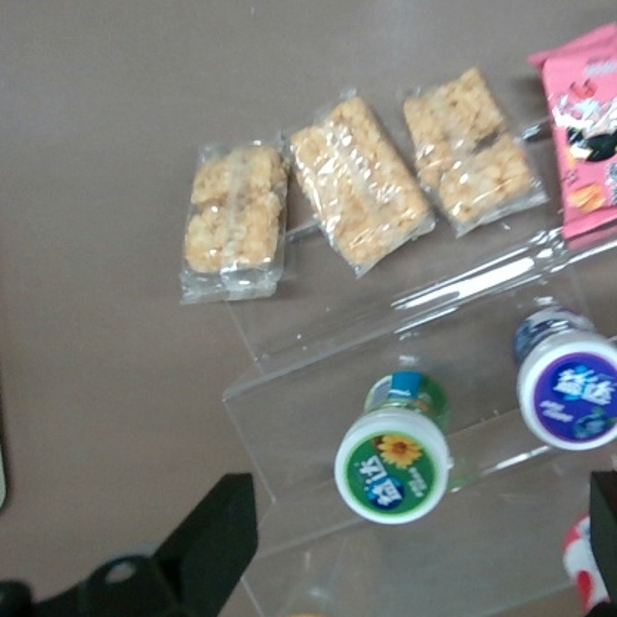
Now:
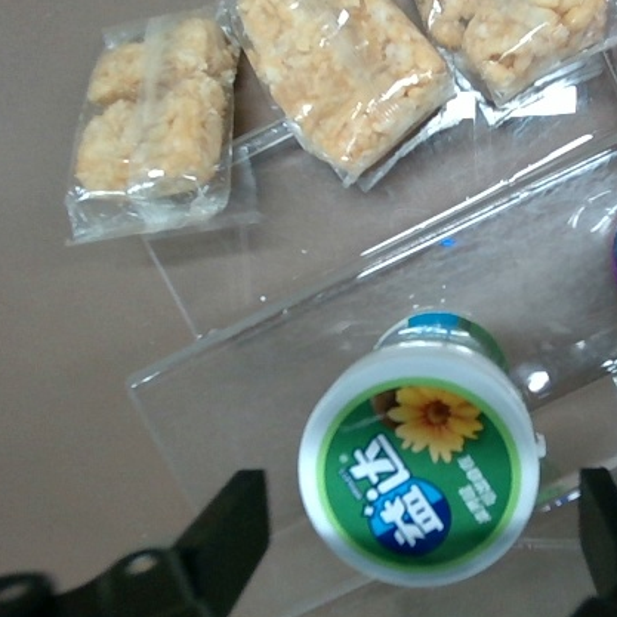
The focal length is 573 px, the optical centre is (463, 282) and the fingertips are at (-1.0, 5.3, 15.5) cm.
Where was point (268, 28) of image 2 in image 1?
[311, 160]
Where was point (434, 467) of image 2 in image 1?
[398, 471]
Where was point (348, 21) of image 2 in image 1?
[365, 166]
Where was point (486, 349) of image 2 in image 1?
[433, 402]
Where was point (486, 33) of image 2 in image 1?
[453, 189]
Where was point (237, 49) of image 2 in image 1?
[288, 165]
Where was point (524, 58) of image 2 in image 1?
[475, 209]
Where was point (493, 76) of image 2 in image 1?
[456, 217]
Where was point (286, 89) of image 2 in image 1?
[322, 205]
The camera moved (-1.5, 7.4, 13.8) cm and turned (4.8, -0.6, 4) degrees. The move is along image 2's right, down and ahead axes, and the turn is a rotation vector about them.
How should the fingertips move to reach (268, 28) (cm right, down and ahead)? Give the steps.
Match in image 1: (311, 160)
Lens distortion: small
With the camera's turn undone = (311, 160) rotated by (-4.8, 0.6, -4) degrees = (313, 220)
Disparity in y = 220 - 28 = 192 px
Pixels from centre = 220 - 282 = -62 px
Depth = (focal length × move down - pixels from centre × move ahead) / disparity = (573 × 7.4 - (-62) × 13.8) / 192 = (4240.2 - (-855.6)) / 192 = 5095.8 / 192 = 26.5 cm
Right of the camera ≈ -9.2 cm
Down from the camera ≈ -11.9 cm
From the fingertips = (right, down, depth) - fingertips = (-9.2, -11.9, 26.5) - (-1.0, 5.3, 15.5) = (-8.2, -17.2, 11.0) cm
Between the fingers? no
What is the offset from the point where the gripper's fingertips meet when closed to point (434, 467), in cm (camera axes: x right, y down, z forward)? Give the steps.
Match in image 1: (398, 471)
Lens distortion: small
With the camera's turn undone = (398, 471) rotated by (-4.8, 0.6, -4) degrees = (418, 530)
Disparity in y = 530 - 467 = 63 px
Pixels from centre = 530 - 282 = 248 px
Depth = (focal length × move down - pixels from centre × move ahead) / disparity = (573 × 7.4 - 248 × 13.8) / 63 = (4240.2 - 3422.4) / 63 = 817.8 / 63 = 13.0 cm
Right of the camera = (x - centre x) × depth / focal length = (434 - 463) × 13.0 / 573 = -0.7 cm
Down from the camera = (y - centre y) × depth / focal length = (467 - 282) × 13.0 / 573 = 4.2 cm
From the fingertips = (right, down, depth) - fingertips = (-0.7, 4.2, 13.0) - (-1.0, 5.3, 15.5) = (0.3, -1.1, -2.5) cm
Between the fingers? maybe
